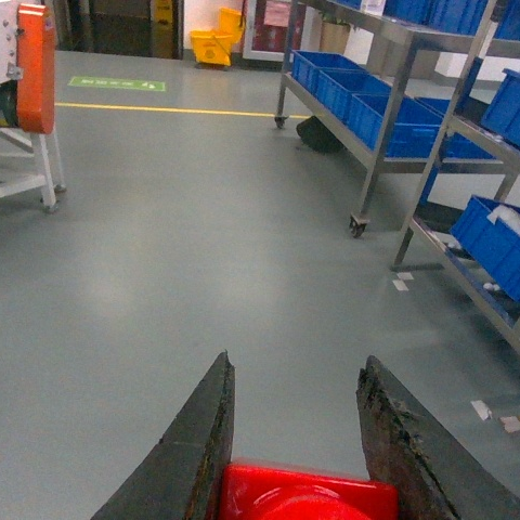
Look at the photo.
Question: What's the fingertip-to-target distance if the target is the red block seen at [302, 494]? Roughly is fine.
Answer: 3 centimeters

